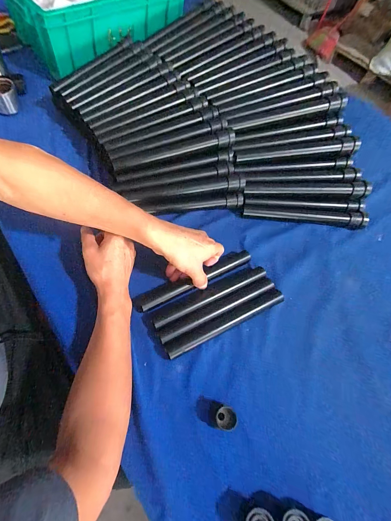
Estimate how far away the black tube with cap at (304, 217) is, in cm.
49.5
